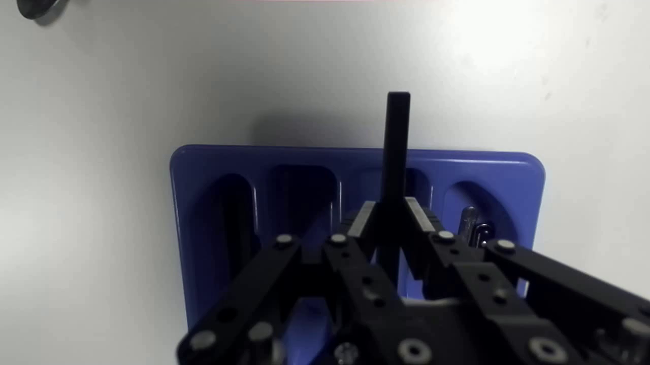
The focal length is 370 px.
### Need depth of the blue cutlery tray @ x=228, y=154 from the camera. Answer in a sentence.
Looking through the camera, the blue cutlery tray @ x=228, y=154 is about 0.281 m away.

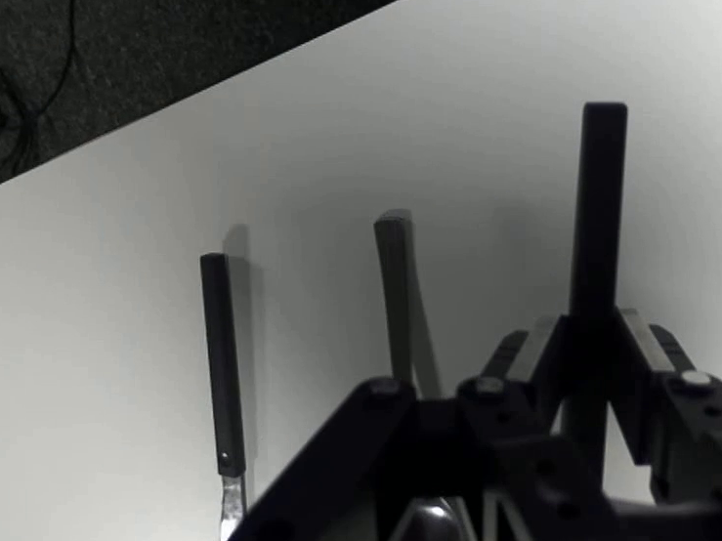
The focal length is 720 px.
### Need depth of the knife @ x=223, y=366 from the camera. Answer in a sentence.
Looking through the camera, the knife @ x=223, y=366 is about 0.345 m away.

